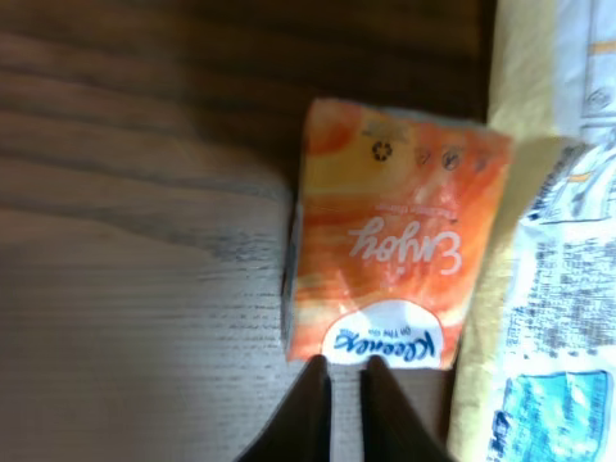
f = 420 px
the point at (403, 275) camera distance = 10.2 cm.
the point at (593, 280) distance to camera = 10.9 cm.
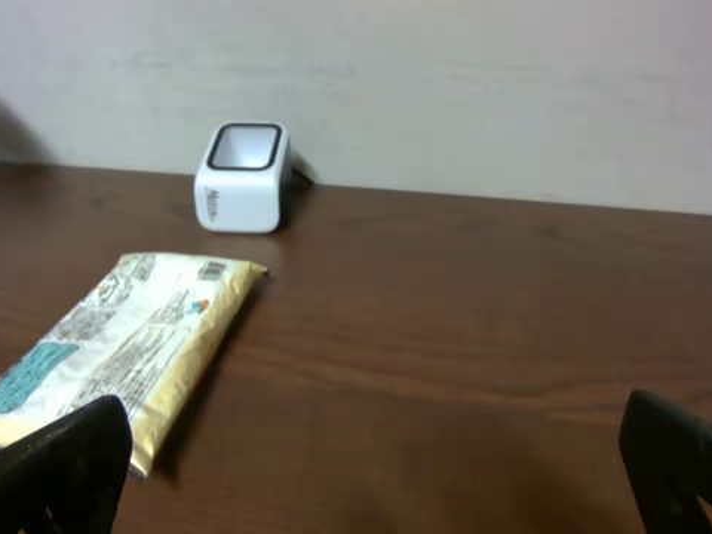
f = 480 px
the point at (686, 206) camera distance = 55.6 cm.
the point at (653, 319) distance to camera = 38.4 cm.
